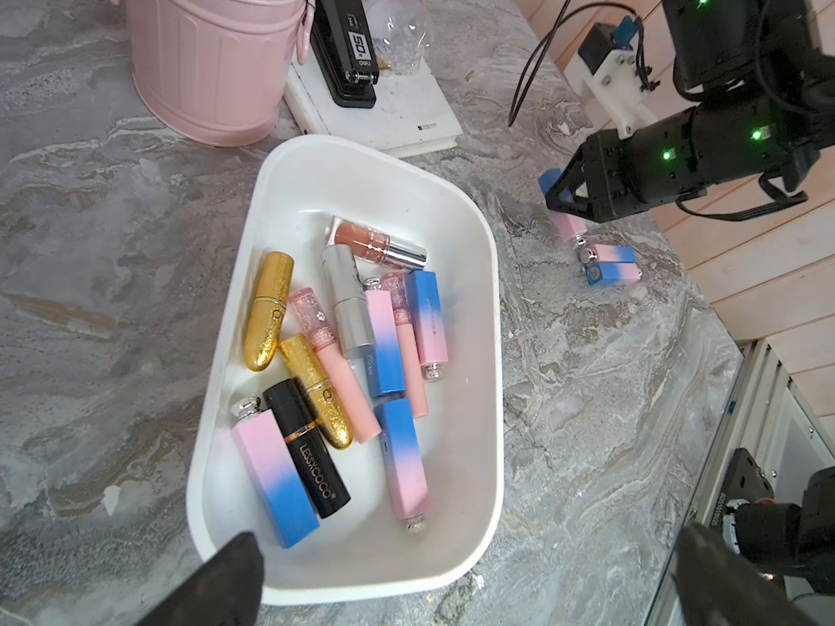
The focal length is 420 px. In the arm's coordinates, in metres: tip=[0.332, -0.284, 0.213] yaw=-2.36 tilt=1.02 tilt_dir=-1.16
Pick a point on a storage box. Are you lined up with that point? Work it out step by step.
Storage box: pixel (363, 182)
Going straight down, the gripper lands at: (307, 533)
Error right in the image ≈ 0.000 m
Error up in the image ≈ 0.209 m
Image right, in the arm's axes = (cos(yaw), sin(yaw)) = (cos(-2.36), sin(-2.36)) = (-0.710, -0.704)
Image up, in the arm's axes = (-sin(yaw), cos(yaw)) = (0.704, -0.710)
Move = error right * image right + error up * image up = 0.000 * (-0.710, -0.704) + 0.209 * (0.704, -0.710) = (0.147, -0.148) m
Goal = tip + move = (0.332, -0.284) + (0.147, -0.148) = (0.479, -0.432) m
Distance to move = sqrt(0.147^2 + (-0.148)^2) = 0.209 m
Lined up (within 0.02 m)? 0.209 >= 0.02, so no
